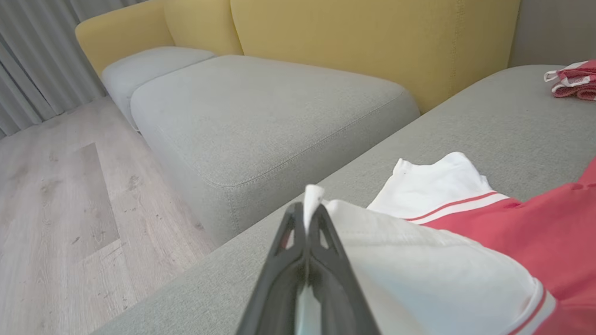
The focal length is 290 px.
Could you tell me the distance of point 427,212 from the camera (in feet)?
0.92

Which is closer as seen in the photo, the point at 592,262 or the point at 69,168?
the point at 592,262

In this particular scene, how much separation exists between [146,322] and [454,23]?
2.532 ft

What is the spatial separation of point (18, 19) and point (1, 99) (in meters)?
0.70

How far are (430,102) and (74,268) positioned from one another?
3.949 ft

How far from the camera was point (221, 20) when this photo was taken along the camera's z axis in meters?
1.49

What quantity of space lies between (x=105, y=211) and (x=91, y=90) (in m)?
2.31

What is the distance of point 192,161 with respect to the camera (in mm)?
616

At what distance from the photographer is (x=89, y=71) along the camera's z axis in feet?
9.24

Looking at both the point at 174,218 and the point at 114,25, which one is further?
the point at 114,25

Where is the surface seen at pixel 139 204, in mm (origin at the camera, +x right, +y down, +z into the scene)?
(-638, 147, 1153)

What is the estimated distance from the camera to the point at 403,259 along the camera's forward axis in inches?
4.48

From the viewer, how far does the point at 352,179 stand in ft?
1.29

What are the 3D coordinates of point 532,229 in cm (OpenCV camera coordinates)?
(19.5, 5.2, 22.6)

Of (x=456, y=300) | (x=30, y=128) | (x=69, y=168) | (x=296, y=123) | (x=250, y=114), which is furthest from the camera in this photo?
(x=30, y=128)

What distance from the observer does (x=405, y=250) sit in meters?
0.12

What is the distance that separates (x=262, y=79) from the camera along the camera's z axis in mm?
880
